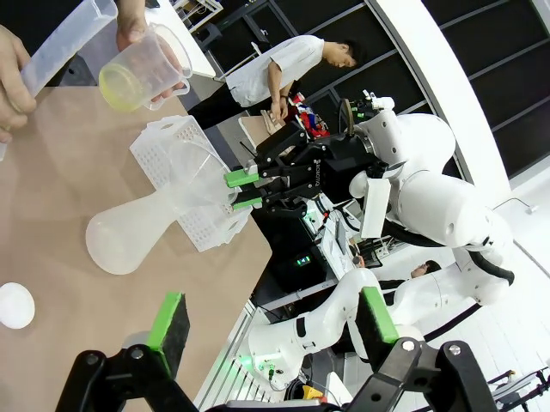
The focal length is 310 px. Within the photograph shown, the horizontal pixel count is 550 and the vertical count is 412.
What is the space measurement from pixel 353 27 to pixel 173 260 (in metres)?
4.586

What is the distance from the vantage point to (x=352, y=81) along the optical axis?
165.56 inches

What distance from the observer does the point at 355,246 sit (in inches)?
103.76

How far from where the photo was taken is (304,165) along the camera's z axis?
1.218ft

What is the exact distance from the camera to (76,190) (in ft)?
1.363

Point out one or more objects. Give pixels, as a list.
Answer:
- handled jug (129, 81)

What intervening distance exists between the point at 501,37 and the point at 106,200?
5.117 m

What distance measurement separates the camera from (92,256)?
39.5cm

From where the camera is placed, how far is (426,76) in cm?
367.2

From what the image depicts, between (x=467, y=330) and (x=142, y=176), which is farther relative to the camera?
(x=467, y=330)

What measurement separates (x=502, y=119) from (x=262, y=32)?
3.847 metres

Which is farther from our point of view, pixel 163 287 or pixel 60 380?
pixel 163 287

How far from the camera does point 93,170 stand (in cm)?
46.8

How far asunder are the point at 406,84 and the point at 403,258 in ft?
8.369

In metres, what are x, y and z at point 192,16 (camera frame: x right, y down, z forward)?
(-1.109, -2.625, 3.523)

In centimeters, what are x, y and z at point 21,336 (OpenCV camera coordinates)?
(-28.4, 14.1, 24.3)

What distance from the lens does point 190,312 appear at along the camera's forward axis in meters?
0.523

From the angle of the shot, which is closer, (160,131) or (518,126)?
(160,131)
